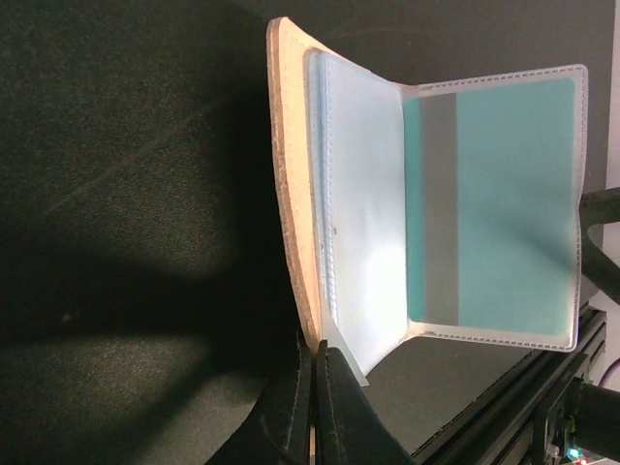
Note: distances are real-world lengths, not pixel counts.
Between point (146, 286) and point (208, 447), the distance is 5 centimeters.
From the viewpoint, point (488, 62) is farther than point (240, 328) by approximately 11 centimeters.
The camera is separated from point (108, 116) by 8 centimeters.
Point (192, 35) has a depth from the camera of 9 centimeters.
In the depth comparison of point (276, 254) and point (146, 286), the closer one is point (146, 286).
